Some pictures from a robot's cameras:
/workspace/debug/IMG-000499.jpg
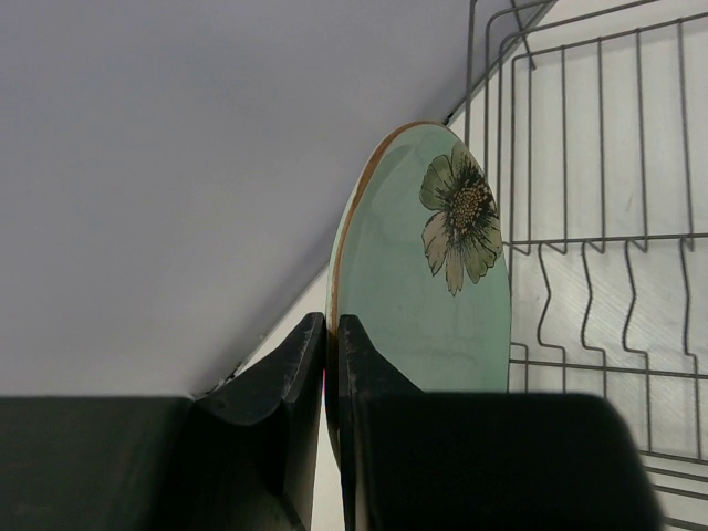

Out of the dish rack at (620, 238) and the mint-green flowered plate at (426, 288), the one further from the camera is the dish rack.
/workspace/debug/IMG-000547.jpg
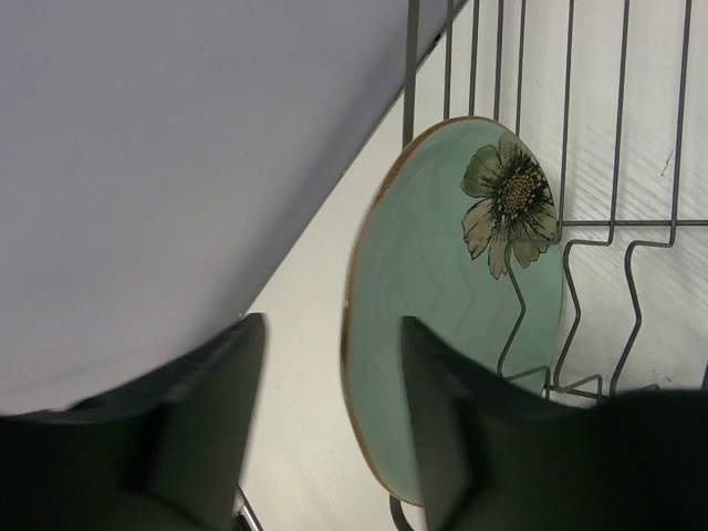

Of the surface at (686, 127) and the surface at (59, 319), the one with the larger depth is the surface at (59, 319).
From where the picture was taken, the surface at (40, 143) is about 26.6cm away.
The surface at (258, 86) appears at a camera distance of 33.3cm.
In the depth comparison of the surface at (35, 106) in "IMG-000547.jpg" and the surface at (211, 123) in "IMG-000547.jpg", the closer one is the surface at (35, 106) in "IMG-000547.jpg".
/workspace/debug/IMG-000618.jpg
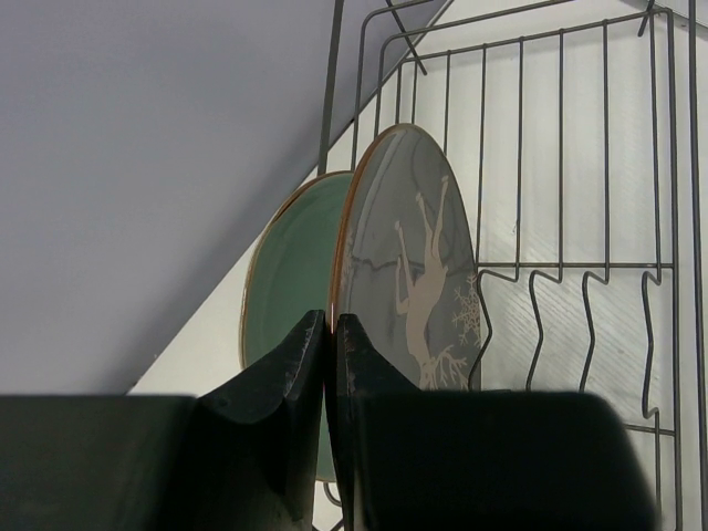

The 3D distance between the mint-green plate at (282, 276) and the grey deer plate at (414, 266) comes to 6.7cm.
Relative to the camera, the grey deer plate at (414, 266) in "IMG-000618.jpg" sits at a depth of 18.3cm.
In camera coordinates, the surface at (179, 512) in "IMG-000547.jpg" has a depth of 7.4cm.
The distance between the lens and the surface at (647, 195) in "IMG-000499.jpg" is 37.4cm.
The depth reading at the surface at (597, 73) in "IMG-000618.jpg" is 34.7cm.
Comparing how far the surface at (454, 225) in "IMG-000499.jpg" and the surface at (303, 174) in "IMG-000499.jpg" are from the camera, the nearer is the surface at (454, 225) in "IMG-000499.jpg".
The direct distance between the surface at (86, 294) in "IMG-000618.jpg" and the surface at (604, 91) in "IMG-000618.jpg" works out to 49.9cm.
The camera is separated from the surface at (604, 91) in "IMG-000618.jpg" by 34.0cm.
